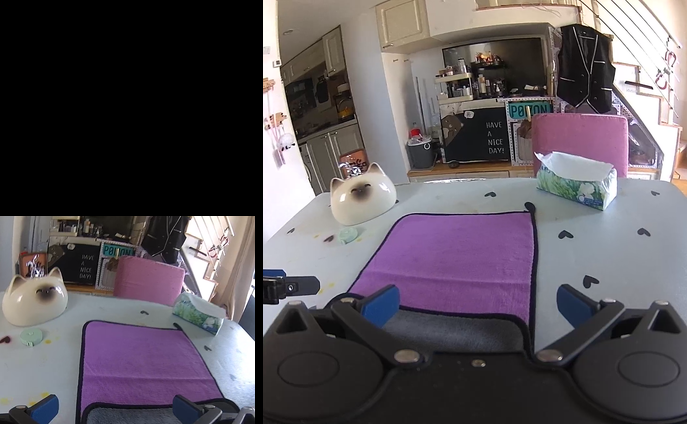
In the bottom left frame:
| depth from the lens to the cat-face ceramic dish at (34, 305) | 35.2 centimeters |
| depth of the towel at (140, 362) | 33.6 centimeters |
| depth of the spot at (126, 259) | 167.2 centimeters |
